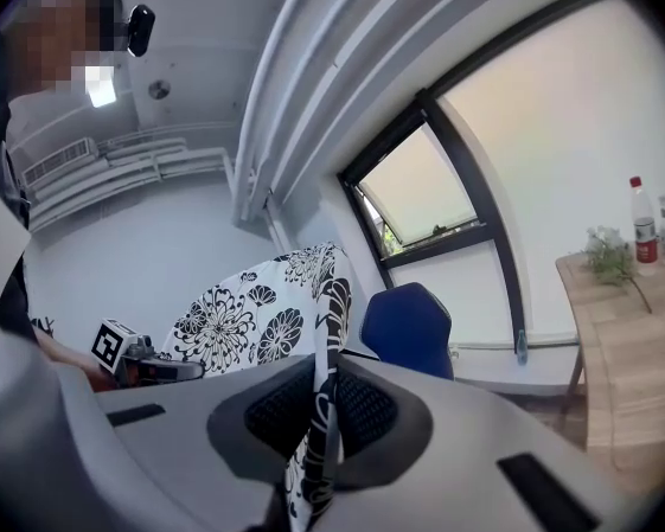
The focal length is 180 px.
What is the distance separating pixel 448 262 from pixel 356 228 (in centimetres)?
75.5

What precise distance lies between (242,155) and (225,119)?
116.5 centimetres

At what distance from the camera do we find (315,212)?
1.490 metres

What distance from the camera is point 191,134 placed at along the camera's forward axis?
1.332 metres

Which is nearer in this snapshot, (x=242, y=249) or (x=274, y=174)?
(x=274, y=174)

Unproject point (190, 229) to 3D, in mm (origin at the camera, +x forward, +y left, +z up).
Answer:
(1636, 1561, 399)

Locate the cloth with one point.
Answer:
(321,398)

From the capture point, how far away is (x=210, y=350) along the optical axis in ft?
0.889

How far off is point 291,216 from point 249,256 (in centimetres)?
67.0

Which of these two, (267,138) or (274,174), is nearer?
(267,138)

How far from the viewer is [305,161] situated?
4.497 ft

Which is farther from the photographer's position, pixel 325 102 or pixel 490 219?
pixel 325 102

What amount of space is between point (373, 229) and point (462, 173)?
816 mm

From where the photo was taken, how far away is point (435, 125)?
0.771 metres

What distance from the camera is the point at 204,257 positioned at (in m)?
1.677

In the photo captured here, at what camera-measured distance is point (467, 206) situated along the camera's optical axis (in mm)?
1050

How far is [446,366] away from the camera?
0.700 meters

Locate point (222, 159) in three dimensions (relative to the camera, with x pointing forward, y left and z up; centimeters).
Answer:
(161.5, 121.9, 118.1)
